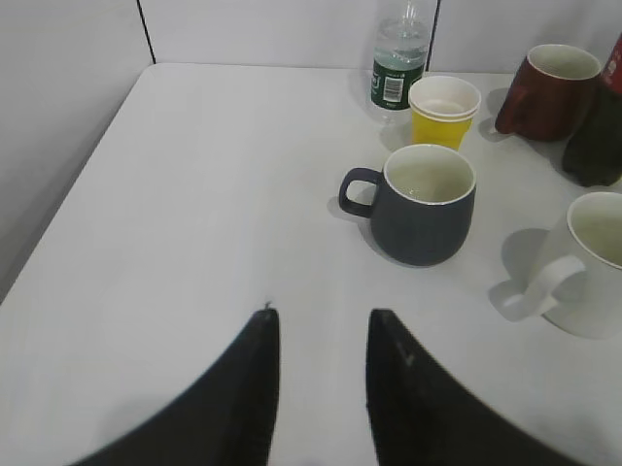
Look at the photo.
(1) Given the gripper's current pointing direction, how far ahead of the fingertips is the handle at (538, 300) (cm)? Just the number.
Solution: 22.7
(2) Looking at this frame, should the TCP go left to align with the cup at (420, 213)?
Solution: No
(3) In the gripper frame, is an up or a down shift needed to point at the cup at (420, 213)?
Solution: down
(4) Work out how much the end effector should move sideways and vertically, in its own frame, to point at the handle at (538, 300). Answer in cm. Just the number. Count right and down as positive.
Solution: (+17.2, +11.9)
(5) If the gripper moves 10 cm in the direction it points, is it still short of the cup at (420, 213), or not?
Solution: Yes
